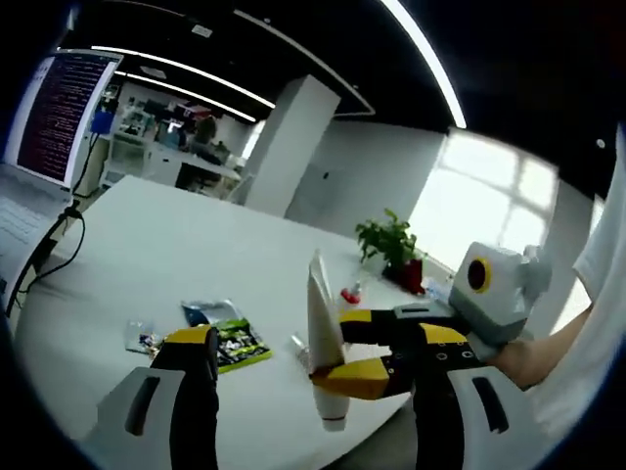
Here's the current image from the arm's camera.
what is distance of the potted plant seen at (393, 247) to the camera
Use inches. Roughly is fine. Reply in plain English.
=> The camera is separated from the potted plant seen at (393, 247) by 42 in.
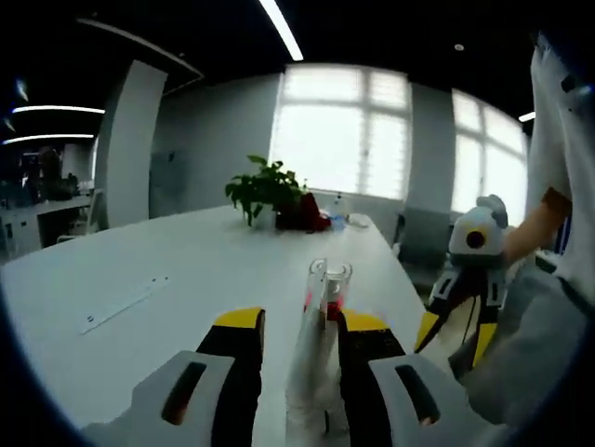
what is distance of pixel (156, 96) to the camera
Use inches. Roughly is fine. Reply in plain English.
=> The camera is separated from pixel (156, 96) by 71 in.
